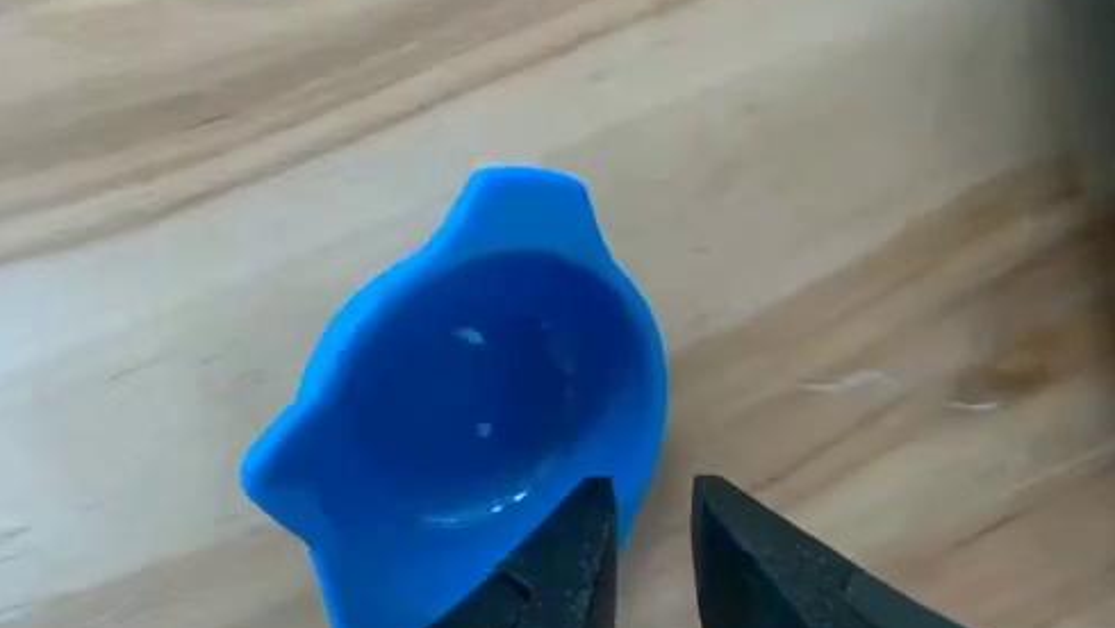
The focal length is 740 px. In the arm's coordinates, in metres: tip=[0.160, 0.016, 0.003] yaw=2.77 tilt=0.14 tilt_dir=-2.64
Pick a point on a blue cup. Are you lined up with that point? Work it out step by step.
Blue cup: at (483, 392)
Where the gripper would land: (655, 485)
Offset right in the image: about -0.026 m
Offset up in the image: about 0.015 m
Image right, in the arm's axes = (cos(yaw), sin(yaw)) = (cos(2.77), sin(2.77)) = (-0.932, 0.363)
Image up, in the arm's axes = (-sin(yaw), cos(yaw)) = (-0.363, -0.932)
Move = offset right * image right + offset up * image up = -0.026 * (-0.932, 0.363) + 0.015 * (-0.363, -0.932) = (0.019, -0.023) m
New position = tip + move = (0.160, 0.016) + (0.019, -0.023) = (0.179, -0.007) m
Distance to move = sqrt(0.019^2 + (-0.023)^2) = 0.030 m
Lined up (within 0.02 m)? 0.030 >= 0.02, so no
